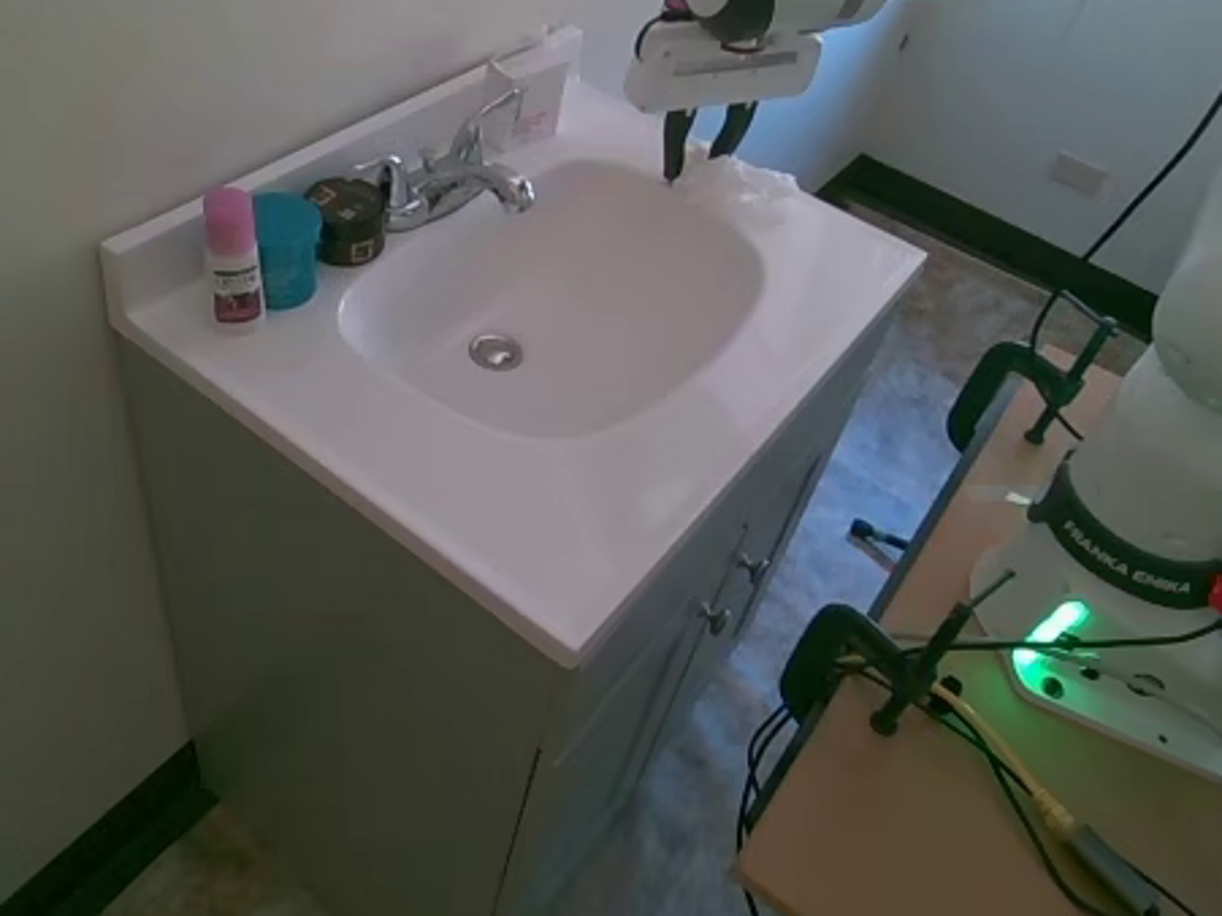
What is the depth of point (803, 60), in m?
1.030
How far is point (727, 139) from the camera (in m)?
1.079
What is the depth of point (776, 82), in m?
1.037
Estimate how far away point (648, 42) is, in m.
0.958
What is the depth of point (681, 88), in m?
0.993
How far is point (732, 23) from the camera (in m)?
0.811
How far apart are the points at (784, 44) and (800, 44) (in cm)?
2.0
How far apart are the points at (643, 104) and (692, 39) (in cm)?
7.2
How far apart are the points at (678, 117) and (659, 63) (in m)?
0.080
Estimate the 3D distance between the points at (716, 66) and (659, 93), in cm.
6.1
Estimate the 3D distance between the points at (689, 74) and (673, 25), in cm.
5.0
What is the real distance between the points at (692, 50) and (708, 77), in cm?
4.1
